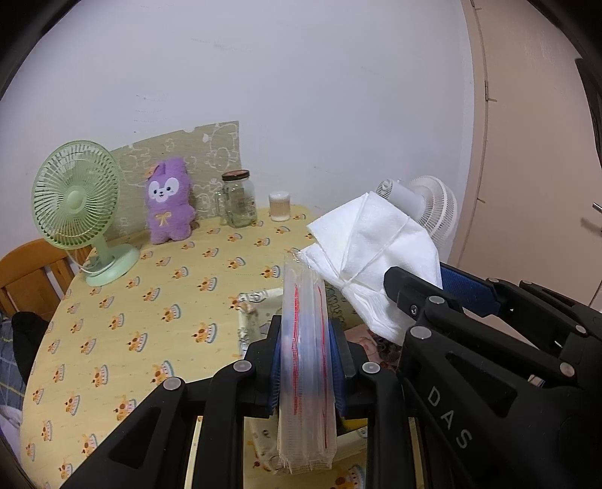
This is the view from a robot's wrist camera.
**Question:** The spot at pixel <204, 230>: how much farther than the spot at pixel <301, 408> in cm?
**Answer:** 51.2cm farther.

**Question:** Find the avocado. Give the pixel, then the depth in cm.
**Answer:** This photo doesn't show any avocado.

